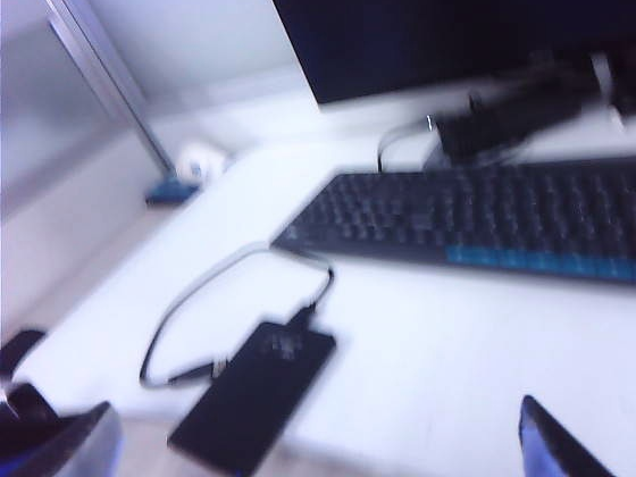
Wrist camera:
Input: If the fingertips moved straight toward the portable hard drive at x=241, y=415 and could travel 19 in, would they reach it? Write 1 for yes and 0 for no.
Output: 1
Input: Does forward motion of 20 in put the gripper's fingertips on the near side of the point level with the keyboard at x=632, y=220? Write 1 for yes and 0 for no.
Output: 0
Input: Looking at the picture, is the keyboard at x=632, y=220 down or up from the portable hard drive? Just say which.
Output: up
Input: Toward the portable hard drive: must the keyboard at x=632, y=220 shift left or right in the frame?
Output: left
